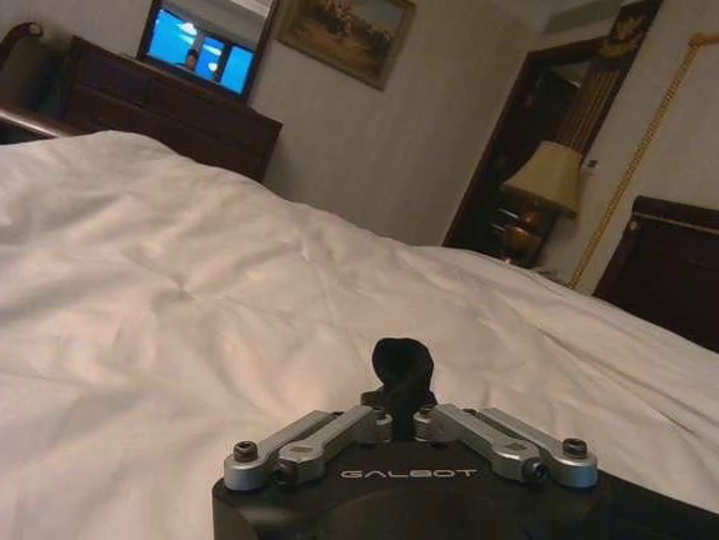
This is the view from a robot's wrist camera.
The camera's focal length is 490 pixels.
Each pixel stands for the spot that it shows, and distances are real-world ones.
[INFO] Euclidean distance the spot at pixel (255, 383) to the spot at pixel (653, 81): 285 centimeters
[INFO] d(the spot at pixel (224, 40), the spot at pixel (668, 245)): 277 centimeters
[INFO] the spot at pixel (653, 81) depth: 251 centimeters
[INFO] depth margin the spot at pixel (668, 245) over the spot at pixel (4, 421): 184 centimeters
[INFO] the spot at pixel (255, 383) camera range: 36 centimeters
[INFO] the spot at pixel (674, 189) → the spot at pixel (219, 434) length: 244 centimeters
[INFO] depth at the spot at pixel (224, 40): 317 centimeters
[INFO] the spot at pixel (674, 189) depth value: 217 centimeters
